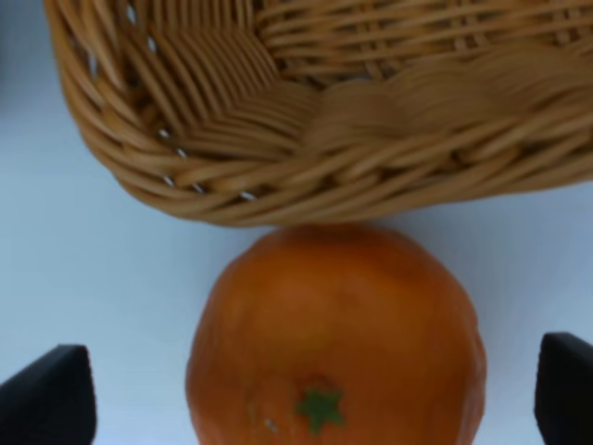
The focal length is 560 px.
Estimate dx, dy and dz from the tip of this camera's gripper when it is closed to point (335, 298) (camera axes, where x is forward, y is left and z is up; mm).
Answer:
(1, -4, 15)

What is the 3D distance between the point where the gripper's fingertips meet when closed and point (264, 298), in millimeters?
19

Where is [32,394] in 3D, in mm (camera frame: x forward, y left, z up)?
(96, 45, -29)

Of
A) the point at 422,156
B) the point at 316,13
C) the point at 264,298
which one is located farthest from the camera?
the point at 316,13

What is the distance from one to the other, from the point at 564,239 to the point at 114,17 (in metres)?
0.141

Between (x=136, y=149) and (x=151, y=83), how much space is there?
0.054 ft

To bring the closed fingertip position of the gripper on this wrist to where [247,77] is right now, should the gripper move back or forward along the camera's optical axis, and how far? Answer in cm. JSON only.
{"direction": "forward", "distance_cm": 2.2}

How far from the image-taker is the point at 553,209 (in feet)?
0.570

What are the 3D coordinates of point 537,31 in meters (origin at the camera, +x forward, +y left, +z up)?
(0.153, -0.066, 0.053)

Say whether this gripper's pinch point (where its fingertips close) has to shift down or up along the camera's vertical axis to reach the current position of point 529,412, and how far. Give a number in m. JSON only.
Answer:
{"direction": "down", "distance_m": 0.026}

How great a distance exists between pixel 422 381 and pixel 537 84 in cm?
6.8

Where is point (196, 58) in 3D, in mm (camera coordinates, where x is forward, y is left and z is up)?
(130, 23, 39)

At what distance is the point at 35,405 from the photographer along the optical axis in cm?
9.7

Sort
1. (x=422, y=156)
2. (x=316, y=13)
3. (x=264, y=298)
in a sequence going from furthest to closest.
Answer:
(x=316, y=13)
(x=264, y=298)
(x=422, y=156)

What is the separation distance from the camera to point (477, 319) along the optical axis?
17.4 cm

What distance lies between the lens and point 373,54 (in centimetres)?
15.7

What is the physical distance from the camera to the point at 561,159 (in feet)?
0.345

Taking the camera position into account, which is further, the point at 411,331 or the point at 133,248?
the point at 133,248

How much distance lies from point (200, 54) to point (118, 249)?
8.2 cm

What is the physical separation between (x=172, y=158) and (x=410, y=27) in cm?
8.7

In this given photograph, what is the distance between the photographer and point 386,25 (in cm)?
15.9

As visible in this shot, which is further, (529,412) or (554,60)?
(529,412)

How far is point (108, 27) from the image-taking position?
0.363 feet

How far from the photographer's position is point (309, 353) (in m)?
0.119

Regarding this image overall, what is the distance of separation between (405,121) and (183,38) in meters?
0.055

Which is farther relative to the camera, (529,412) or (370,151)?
(529,412)

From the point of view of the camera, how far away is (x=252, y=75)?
14.4 cm
